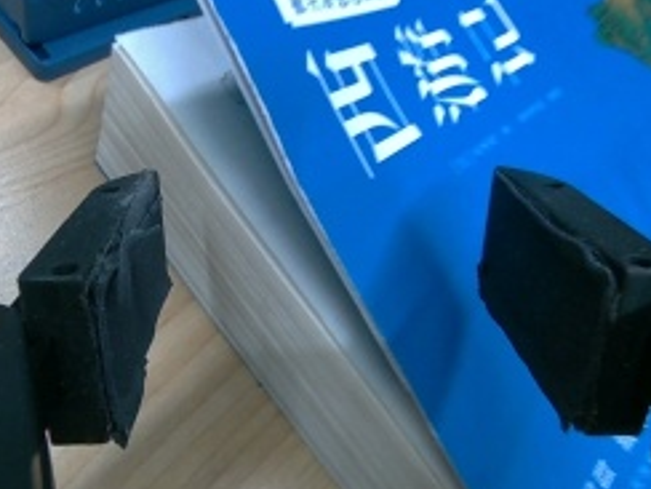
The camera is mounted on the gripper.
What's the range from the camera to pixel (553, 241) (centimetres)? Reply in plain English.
It's 8.4 cm away.
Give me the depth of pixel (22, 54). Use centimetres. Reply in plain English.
Its depth is about 14.1 cm.
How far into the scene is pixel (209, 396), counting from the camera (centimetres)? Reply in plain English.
12.8 cm, roughly.
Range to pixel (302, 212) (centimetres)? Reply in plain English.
Approximately 11.8 cm.
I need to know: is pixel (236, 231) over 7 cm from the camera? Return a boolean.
true
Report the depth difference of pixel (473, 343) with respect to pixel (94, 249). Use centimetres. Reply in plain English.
by 3.4 cm
